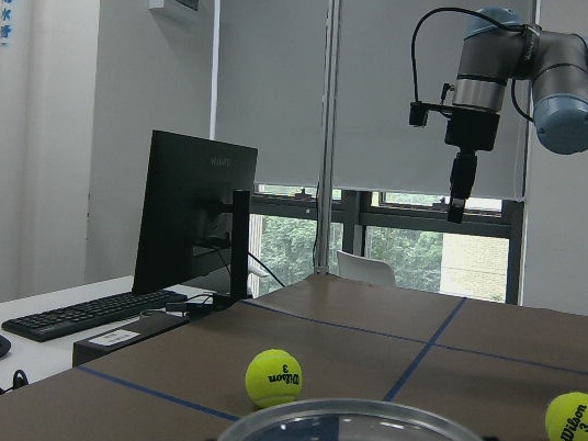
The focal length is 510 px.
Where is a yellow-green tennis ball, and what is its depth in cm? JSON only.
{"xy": [273, 374], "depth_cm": 59.2}
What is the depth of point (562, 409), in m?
0.530
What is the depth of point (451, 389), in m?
0.695
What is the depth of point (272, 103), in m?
2.832
